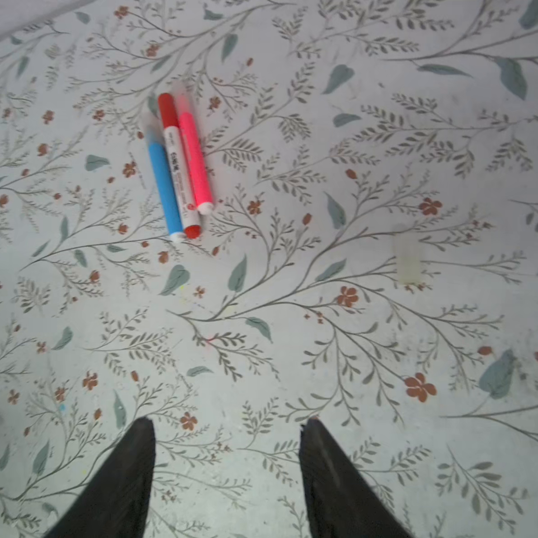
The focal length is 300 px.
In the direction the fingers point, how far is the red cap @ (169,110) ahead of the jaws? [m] Approx. 0.271m.
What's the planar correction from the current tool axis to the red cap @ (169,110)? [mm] Left: 55mm, up: 79mm.
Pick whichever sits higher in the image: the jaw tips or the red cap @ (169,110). The red cap @ (169,110).
